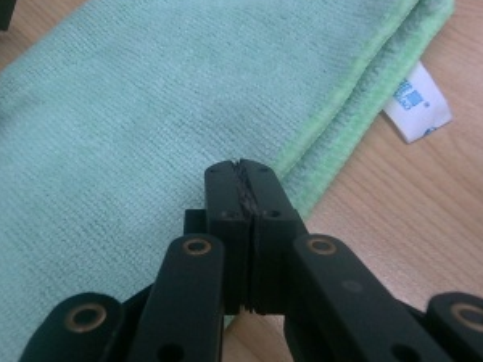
is the white tag more than 0.4 in across
A) No
B) Yes
B
Compared with the white tag, which side is the cloth at pixel (200,71) on in the image, left or right?
A) right
B) left
B
